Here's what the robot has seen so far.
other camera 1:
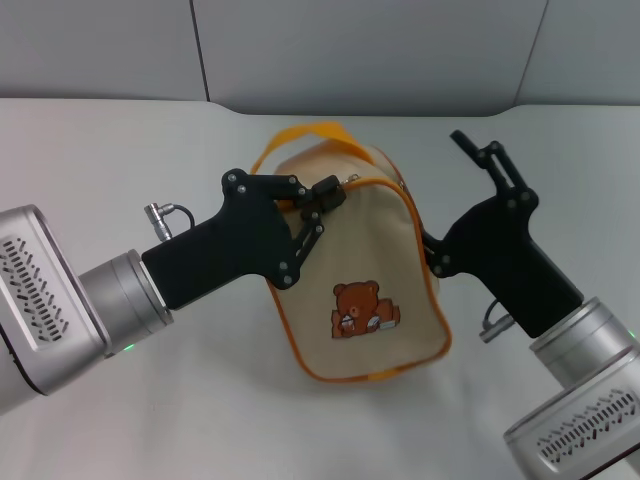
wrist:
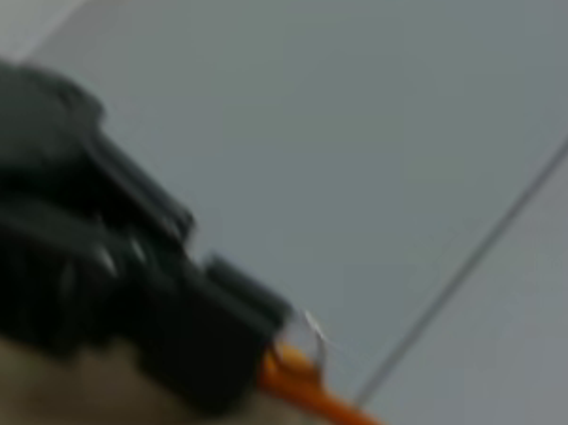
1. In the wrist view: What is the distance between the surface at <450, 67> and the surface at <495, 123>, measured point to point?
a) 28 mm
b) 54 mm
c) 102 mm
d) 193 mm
b
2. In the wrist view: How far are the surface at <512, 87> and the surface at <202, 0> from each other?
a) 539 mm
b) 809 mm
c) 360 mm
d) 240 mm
d
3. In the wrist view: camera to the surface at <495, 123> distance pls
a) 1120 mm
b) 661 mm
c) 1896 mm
b
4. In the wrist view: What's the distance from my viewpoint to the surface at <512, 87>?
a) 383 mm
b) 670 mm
b
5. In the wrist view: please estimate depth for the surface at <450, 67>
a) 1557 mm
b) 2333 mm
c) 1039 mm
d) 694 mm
d
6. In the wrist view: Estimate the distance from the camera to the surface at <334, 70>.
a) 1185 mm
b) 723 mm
b
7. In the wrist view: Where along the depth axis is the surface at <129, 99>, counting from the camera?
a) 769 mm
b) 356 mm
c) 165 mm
a
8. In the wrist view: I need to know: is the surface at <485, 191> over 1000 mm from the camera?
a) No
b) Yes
a
